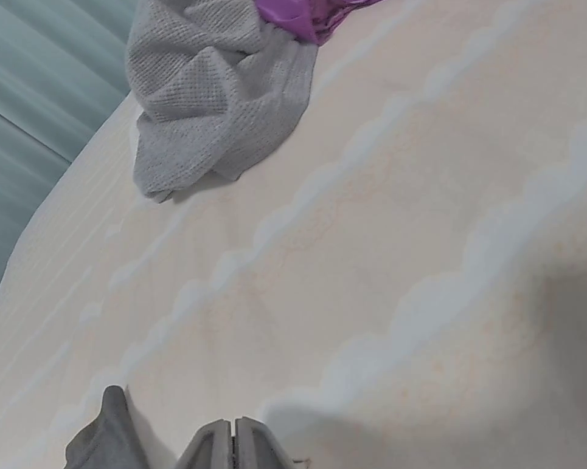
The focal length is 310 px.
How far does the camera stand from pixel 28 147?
1122mm

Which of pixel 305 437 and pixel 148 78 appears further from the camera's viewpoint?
pixel 148 78

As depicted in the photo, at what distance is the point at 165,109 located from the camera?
0.191 meters

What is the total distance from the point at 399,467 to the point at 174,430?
93 mm

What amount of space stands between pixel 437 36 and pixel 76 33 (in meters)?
1.396

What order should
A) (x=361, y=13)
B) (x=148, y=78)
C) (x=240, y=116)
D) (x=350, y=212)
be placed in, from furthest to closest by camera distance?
(x=361, y=13), (x=148, y=78), (x=240, y=116), (x=350, y=212)

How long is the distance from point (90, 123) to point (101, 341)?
1378 millimetres

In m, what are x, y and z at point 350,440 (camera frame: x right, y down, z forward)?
(0.019, 0.060, 0.083)

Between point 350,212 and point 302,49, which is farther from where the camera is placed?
point 302,49

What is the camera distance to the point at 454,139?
0.121m

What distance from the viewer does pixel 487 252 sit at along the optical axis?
0.092 m

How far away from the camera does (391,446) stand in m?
0.076

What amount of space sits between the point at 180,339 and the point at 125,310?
7.1 cm

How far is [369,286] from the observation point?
0.355 feet

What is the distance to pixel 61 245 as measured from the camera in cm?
40.8

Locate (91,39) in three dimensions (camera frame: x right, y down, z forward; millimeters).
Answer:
(-761, -814, 988)

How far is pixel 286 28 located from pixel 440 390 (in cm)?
24.4

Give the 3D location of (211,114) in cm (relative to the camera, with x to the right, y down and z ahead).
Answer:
(-5.0, -7.8, 19.2)

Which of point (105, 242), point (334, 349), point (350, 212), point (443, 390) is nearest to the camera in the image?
point (443, 390)

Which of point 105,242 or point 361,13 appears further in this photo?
point 105,242

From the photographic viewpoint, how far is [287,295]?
0.124 m

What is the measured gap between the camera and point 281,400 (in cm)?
10.0

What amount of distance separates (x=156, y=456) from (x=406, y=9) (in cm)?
30.1
